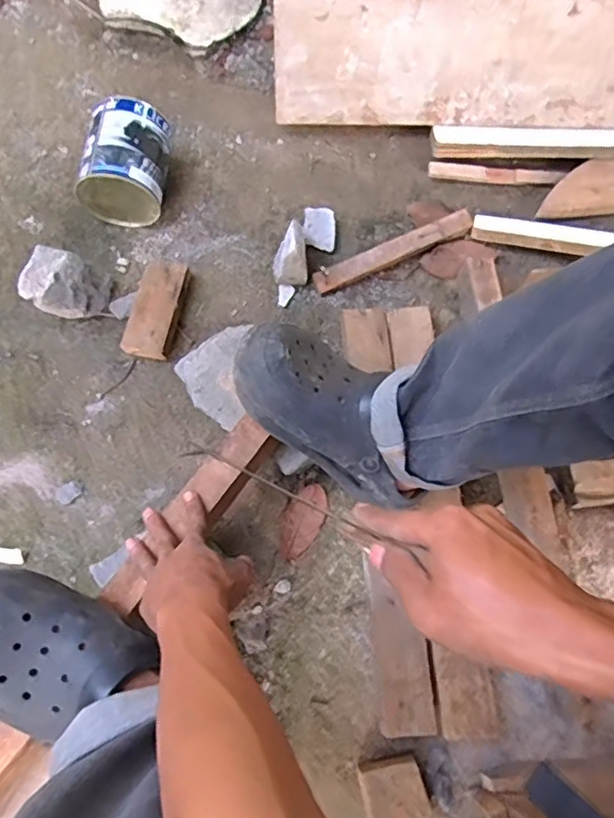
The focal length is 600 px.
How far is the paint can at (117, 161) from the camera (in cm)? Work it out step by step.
Endpoints: (137, 98), (113, 225)
Physical span: about 17.8 cm
Span in pixels = sqrt((137 - 113)^2 + (225 - 98)^2) = 129 px
Depth = focal length * physical span / span in pixels = 600 * 17.8 / 129 = 82.8 cm
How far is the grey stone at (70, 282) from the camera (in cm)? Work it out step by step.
Endpoints: (25, 266), (107, 307)
Physical span: about 11.9 cm
Span in pixels = sqrt((107 - 25)^2 + (307 - 266)^2) = 92 px
Depth = focal length * physical span / span in pixels = 600 * 11.9 / 92 = 77.6 cm
